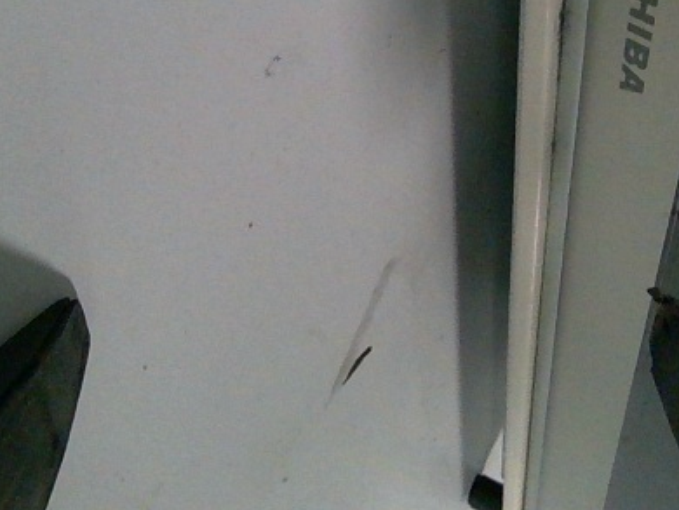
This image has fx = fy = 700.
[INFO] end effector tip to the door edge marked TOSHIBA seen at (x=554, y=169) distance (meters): 0.088
